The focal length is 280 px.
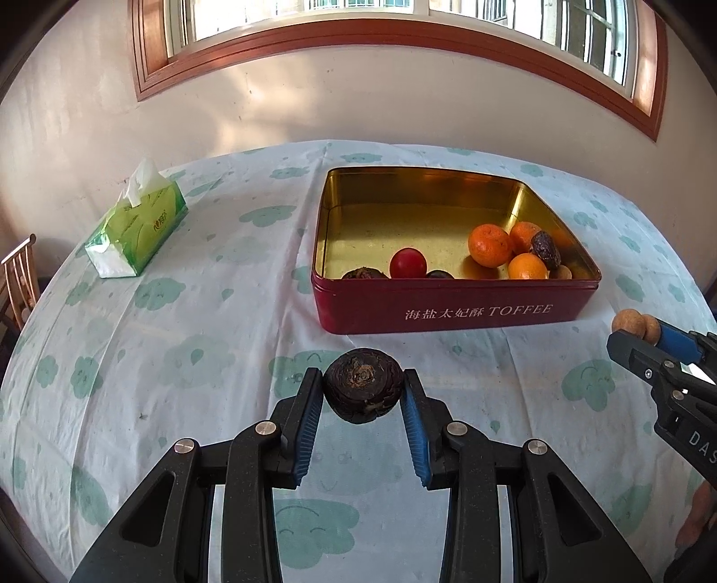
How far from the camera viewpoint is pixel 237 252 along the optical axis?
10.06 inches

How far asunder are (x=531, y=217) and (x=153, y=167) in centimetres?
46.2

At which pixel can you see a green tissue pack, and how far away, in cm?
(137,224), 23.0 cm

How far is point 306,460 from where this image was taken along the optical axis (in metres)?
0.076

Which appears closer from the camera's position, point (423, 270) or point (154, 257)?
point (423, 270)

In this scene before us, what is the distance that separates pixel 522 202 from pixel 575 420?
0.254m

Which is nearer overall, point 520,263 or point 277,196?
point 520,263

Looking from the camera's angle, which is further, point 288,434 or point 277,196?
point 277,196

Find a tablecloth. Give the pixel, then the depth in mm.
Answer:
(188, 322), 200 mm

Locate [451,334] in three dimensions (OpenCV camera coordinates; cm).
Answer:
(6.7, 2.2, 19.3)

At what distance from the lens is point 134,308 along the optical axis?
8.24 inches

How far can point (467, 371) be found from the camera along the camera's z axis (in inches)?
6.80

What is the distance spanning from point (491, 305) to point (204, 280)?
0.806 feet

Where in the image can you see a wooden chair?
(17, 278)

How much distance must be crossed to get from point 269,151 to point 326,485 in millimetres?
525

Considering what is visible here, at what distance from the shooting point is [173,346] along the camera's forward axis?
0.184 meters

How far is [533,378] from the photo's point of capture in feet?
0.544

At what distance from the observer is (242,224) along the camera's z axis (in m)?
0.291

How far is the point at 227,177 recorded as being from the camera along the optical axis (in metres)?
0.390

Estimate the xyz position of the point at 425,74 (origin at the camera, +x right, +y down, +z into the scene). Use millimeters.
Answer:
(141, -497, 433)
